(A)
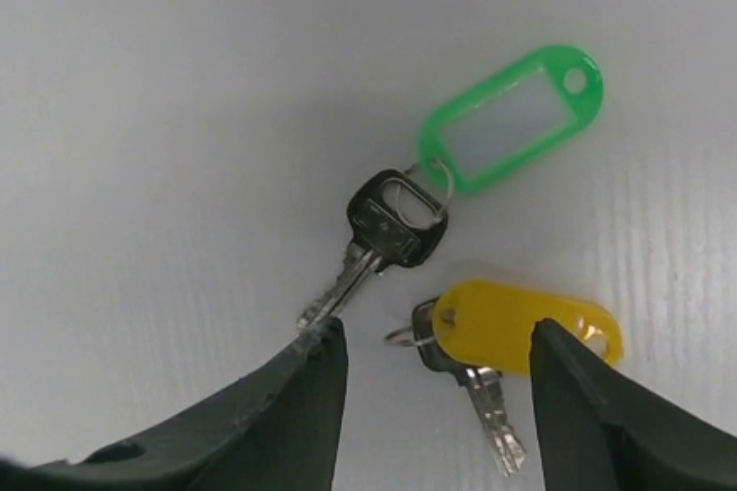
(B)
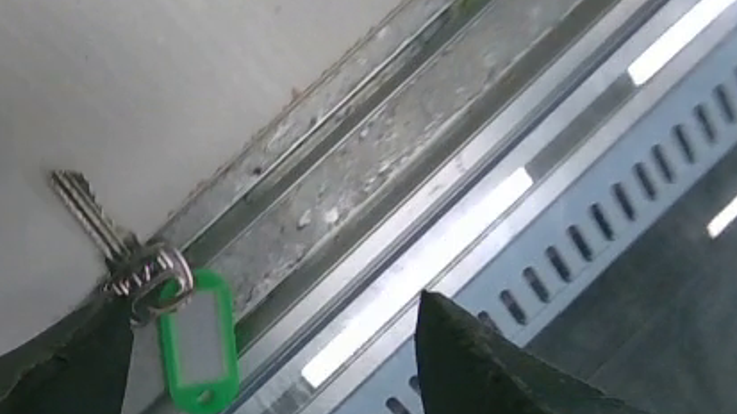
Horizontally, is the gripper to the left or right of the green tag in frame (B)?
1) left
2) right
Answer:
2
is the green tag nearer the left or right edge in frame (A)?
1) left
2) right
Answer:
2
